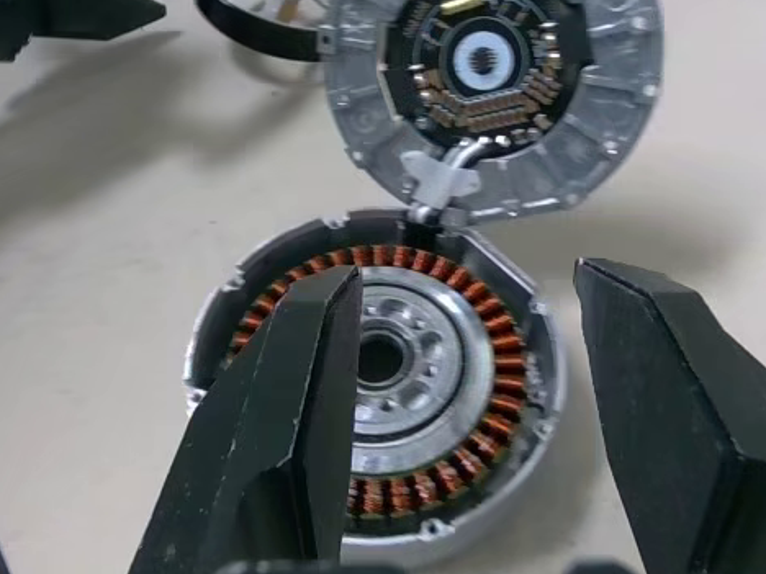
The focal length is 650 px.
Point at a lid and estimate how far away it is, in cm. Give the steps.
Location: (491, 33)
Endpoints: (326, 76), (658, 17)
Span in the image = sqrt((658 - 326)**2 + (76 - 17)**2) = 337 px
True span ~ 9.0 cm
Depth = focal length * true span / span in the image = 650 * 9.0 / 337 = 17.4 cm
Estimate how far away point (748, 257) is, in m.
0.213
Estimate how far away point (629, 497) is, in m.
0.082
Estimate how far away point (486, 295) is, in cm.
18.1
